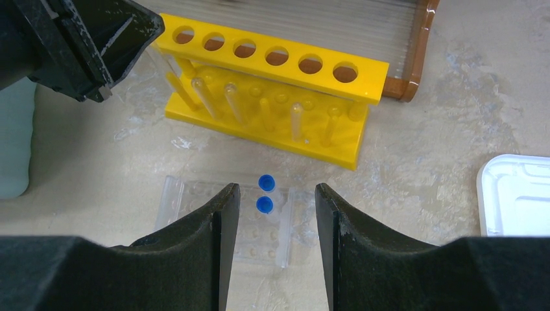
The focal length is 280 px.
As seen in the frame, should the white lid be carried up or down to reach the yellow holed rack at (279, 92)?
up

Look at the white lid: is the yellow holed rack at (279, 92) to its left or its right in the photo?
left

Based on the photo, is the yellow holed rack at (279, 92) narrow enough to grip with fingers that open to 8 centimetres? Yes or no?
no

